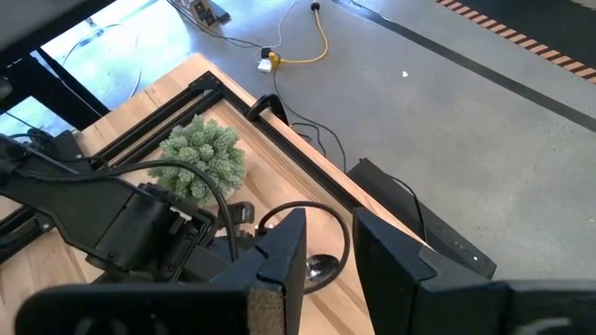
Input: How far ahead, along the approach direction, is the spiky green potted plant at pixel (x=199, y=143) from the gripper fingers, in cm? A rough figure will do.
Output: approximately 34 cm
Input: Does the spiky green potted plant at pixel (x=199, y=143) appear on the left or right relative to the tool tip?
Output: left
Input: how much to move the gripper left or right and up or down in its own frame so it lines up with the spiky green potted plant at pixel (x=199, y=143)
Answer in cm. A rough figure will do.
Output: left by 17 cm and down by 7 cm
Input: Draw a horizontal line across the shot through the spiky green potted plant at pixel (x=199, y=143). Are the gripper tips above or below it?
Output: below
